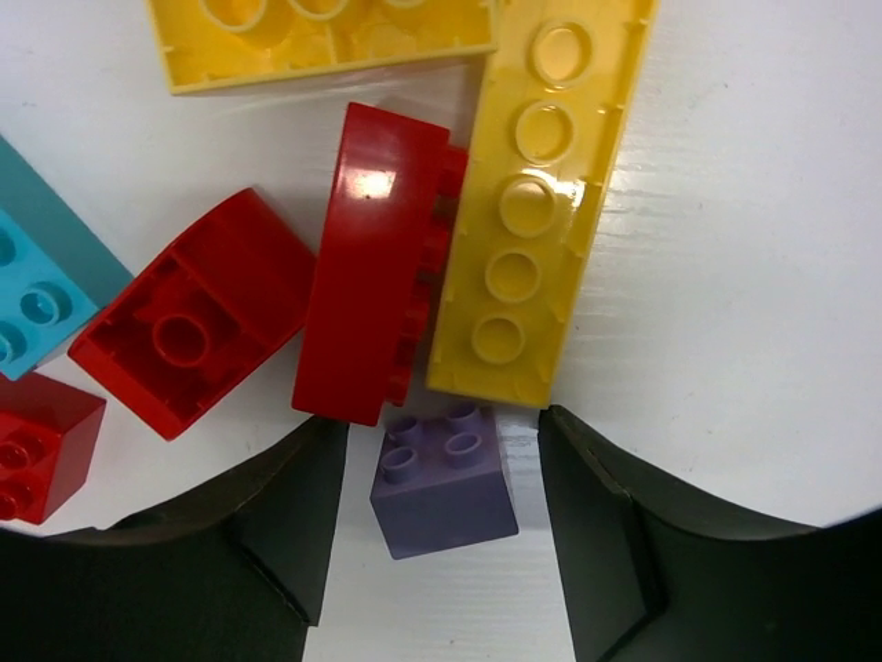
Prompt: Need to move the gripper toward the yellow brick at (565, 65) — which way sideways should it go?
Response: right

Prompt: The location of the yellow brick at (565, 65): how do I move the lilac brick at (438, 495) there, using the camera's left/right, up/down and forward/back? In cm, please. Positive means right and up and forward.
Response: 2.6, 9.2, -1.2

